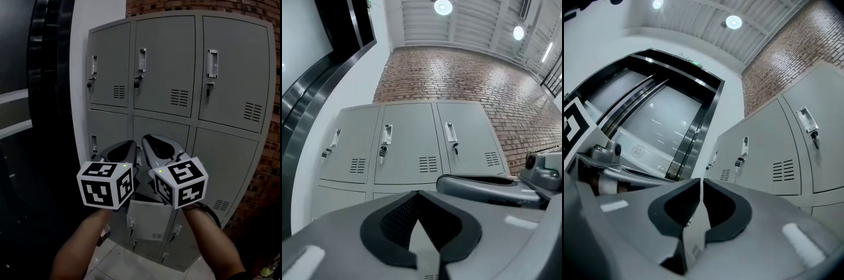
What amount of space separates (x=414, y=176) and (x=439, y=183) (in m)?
0.273

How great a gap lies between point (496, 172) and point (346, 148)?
0.687 meters

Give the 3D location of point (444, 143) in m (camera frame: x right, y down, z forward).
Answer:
(0.100, 0.014, 0.426)

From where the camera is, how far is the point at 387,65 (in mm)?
1740

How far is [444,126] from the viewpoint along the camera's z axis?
0.473m

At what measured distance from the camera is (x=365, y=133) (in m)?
0.437

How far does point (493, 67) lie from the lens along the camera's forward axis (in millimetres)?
2077

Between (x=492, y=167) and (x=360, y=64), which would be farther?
(x=360, y=64)

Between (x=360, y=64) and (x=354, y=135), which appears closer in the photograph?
(x=354, y=135)

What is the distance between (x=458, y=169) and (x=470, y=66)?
8.173 feet

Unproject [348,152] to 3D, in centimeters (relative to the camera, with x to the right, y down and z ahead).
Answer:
(-33.4, 5.4, 38.1)

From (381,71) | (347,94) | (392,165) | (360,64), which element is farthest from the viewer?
(381,71)

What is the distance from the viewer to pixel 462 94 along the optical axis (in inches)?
50.72

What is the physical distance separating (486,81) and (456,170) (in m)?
2.011

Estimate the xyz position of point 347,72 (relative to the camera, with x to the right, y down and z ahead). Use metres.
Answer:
(-0.581, -0.550, 0.581)

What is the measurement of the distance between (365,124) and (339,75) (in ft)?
1.579

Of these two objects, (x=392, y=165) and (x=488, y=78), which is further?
(x=488, y=78)

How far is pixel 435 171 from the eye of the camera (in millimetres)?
362

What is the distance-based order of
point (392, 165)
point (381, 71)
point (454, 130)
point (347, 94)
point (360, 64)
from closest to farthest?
point (392, 165) → point (454, 130) → point (347, 94) → point (360, 64) → point (381, 71)

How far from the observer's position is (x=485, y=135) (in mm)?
458

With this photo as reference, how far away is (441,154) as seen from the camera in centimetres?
39.9

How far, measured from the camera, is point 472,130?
46.7cm

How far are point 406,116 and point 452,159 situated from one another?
304 mm
